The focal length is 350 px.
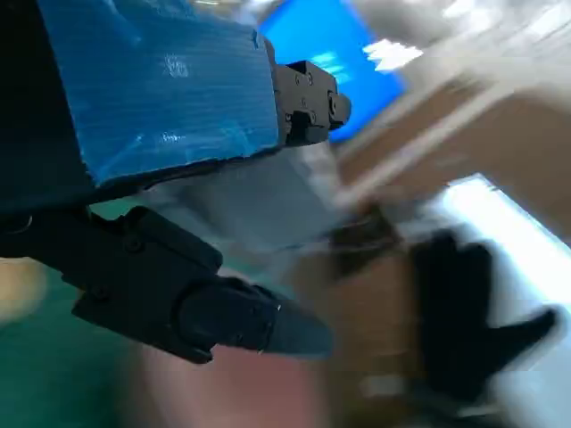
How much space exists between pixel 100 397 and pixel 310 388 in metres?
0.328

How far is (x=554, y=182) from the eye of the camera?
2.306 m

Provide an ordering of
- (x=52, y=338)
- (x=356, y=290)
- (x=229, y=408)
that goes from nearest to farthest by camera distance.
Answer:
(x=52, y=338)
(x=229, y=408)
(x=356, y=290)

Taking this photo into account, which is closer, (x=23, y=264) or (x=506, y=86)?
(x=23, y=264)

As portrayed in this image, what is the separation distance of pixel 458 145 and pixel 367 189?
91.8cm

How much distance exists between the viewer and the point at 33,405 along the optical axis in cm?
24.4

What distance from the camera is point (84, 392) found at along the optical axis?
27.5 centimetres

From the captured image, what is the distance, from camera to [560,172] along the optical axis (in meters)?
2.318

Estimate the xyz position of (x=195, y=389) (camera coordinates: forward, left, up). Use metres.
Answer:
(0.357, 0.091, -0.178)

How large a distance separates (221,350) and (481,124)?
3.406 meters

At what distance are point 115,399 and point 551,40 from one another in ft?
13.174

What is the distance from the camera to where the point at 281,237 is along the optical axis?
1330 millimetres

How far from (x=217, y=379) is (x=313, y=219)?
914 mm

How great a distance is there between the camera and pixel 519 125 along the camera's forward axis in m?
2.822

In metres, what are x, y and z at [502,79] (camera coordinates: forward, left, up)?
(3.211, -2.025, 1.266)

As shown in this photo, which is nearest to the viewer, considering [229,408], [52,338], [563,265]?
[52,338]

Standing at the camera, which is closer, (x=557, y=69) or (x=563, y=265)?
(x=563, y=265)

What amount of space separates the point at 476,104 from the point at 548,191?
1339 mm

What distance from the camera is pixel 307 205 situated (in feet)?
4.079

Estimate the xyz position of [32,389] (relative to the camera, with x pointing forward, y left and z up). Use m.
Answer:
(0.249, 0.181, -0.124)

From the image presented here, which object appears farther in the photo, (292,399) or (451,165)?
(451,165)

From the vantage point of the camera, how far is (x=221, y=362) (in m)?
0.410

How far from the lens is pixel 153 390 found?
322mm
